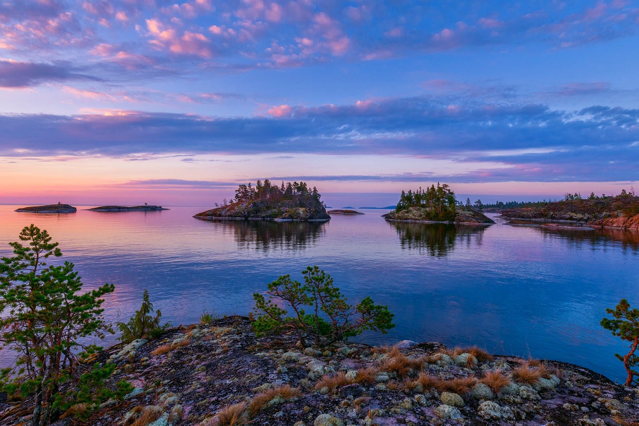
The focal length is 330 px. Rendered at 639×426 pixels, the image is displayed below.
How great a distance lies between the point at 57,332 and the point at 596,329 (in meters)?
37.1

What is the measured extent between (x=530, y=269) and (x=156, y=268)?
196 ft

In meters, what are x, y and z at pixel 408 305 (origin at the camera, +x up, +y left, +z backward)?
(-9.49, -8.98, -34.01)

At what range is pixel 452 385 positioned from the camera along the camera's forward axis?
1210cm

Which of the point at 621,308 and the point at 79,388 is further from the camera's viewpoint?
the point at 621,308

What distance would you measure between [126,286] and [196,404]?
3497 cm

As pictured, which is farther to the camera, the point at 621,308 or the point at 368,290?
the point at 368,290

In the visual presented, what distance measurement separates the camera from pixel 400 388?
12066 millimetres

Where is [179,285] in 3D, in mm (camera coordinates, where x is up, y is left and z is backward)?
(-9297, 17813, -41640)

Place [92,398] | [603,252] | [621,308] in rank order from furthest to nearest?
1. [603,252]
2. [621,308]
3. [92,398]

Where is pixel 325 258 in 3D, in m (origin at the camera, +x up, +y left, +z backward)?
(-8.92, -1.13, -63.41)

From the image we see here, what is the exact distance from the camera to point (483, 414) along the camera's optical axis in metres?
10.5

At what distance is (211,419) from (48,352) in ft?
19.3

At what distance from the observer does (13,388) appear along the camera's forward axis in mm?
10253

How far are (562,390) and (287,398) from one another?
996cm

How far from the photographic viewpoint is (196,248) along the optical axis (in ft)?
245

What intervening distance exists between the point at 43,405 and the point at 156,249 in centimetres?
6372

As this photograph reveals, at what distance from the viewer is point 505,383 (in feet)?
39.3

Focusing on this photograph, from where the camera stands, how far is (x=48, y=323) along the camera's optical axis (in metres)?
11.3

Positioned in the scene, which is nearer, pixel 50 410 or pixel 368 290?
pixel 50 410

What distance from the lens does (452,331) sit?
27.0 m

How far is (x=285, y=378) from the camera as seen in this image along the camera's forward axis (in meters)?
13.5

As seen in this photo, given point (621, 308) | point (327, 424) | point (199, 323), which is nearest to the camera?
point (327, 424)
